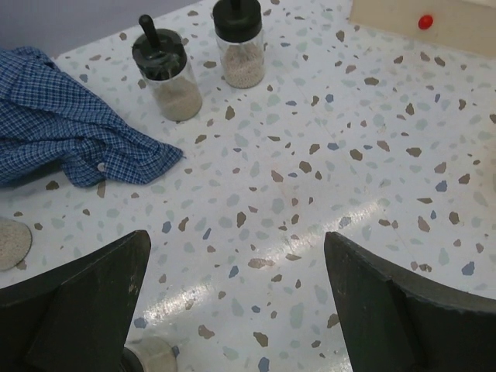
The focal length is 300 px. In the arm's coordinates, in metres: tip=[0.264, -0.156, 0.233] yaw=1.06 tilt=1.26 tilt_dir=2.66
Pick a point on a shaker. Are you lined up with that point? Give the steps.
Shaker: at (159, 53)
Spot straight below the gripper: (261, 286)
Gap right in the picture ≈ -0.111 m
Gap up in the picture ≈ 0.249 m
Picture right, in the arm's axes = (cos(yaw), sin(yaw)) = (cos(1.06), sin(1.06)) = (0.489, 0.872)
Picture up, in the arm's axes = (-sin(yaw), cos(yaw)) = (-0.872, 0.489)
Move = gap right · picture right + gap up · picture up = -0.111 · (0.489, 0.872) + 0.249 · (-0.872, 0.489) = (-0.271, 0.025) m
New position = tip + move = (0.264, -0.156) + (-0.271, 0.025) = (-0.007, -0.131) m
Distance to move = √((-0.271)² + 0.025²) = 0.272 m
Lined up (within 0.02 m)? 0.272 ≥ 0.02, so no
